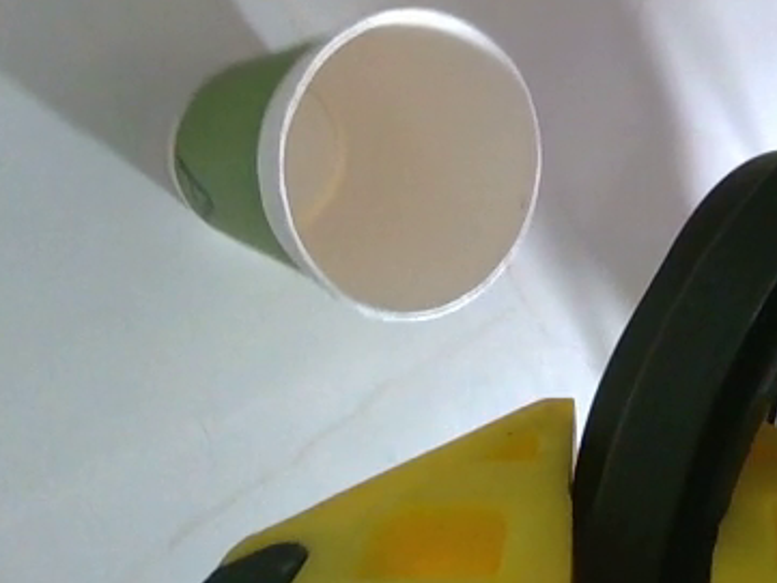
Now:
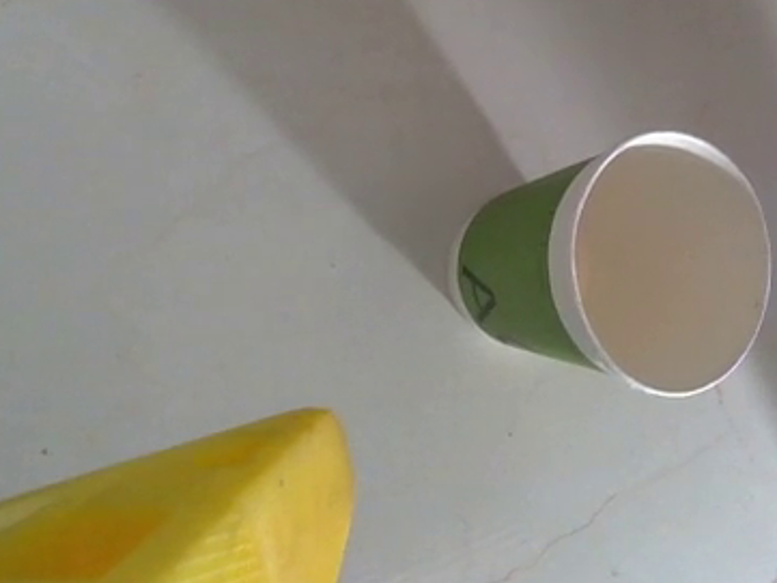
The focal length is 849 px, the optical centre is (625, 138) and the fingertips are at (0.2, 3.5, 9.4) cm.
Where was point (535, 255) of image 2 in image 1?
[246, 159]
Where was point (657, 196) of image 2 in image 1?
[400, 83]
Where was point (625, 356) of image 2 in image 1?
[356, 277]
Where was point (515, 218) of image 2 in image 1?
[230, 109]
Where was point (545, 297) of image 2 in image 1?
[258, 209]
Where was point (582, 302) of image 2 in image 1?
[293, 220]
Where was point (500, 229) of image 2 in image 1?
[215, 120]
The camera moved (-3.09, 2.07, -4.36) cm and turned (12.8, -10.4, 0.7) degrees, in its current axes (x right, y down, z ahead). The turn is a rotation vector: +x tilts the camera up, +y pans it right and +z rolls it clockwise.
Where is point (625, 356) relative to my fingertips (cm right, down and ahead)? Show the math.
Same point in image 1: (356, 277)
Lens distortion: small
With the camera's turn undone = (356, 277) rotated by (-12.8, 10.4, -0.7) degrees = (510, 475)
Shift in y = 475 - 356 = 119 px
Pixels from centre = 475 - 138 = 337 px
Depth = (focal length × move down - pixels from centre × move ahead) / shift = (849 × 2.07 - 337 × (-4.36)) / 119 = (1757.43 - (-1469.32)) / 119 = 3226.75 / 119 = 27.1 cm
Right of the camera = (x - centre x) × depth / focal length = (625 - 625) × 27.1 / 849 = 0.0 cm
Down from the camera = (y - centre y) × depth / focal length = (356 - 138) × 27.1 / 849 = 7.0 cm
Offset = (right, down, depth) - fingertips = (0.0, 7.0, 27.1) - (0.2, 3.5, 9.4) = (-0.2, 3.5, 17.7) cm
Is that point where the fingertips would close? no
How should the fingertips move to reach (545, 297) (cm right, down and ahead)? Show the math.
Same point in image 1: (258, 209)
Lens distortion: small
With the camera's turn undone = (258, 209) rotated by (-12.8, 10.4, -0.7) degrees = (420, 401)
Shift in x = 420 - 545 = -125 px
Pixels from centre = 420 - 625 = -205 px
Depth = (focal length × move right - pixels from centre × move ahead) / shift = (849 × (-3.09) - (-205) × (-4.36)) / (-125) = (-2623.41 - 893.8) / (-125) = -3517.21 / (-125) = 28.1 cm
Right of the camera = (x - centre x) × depth / focal length = (545 - 625) × 28.1 / 849 = -2.6 cm
Down from the camera = (y - centre y) × depth / focal length = (297 - 138) × 28.1 / 849 = 5.3 cm
Offset = (right, down, depth) - fingertips = (-2.6, 5.3, 28.1) - (0.2, 3.5, 9.4) = (-2.8, 1.8, 18.7) cm
Is that point where the fingertips would close? no
